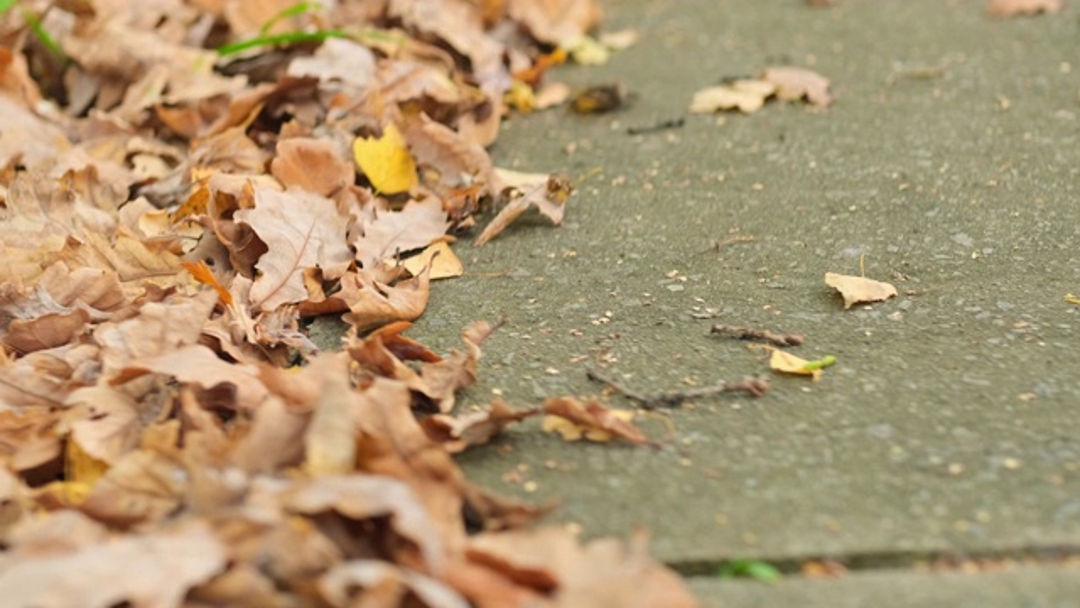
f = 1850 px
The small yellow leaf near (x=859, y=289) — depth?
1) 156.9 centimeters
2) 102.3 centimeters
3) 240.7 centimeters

2

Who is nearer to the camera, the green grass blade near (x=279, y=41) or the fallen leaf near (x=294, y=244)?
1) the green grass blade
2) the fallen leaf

2

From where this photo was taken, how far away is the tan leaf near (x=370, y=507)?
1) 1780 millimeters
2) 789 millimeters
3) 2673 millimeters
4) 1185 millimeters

2

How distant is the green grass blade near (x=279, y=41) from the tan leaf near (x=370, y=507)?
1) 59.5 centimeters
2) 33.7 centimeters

1

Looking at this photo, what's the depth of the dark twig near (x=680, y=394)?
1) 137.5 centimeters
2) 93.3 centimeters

2

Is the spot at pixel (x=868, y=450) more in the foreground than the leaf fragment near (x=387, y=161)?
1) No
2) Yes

2

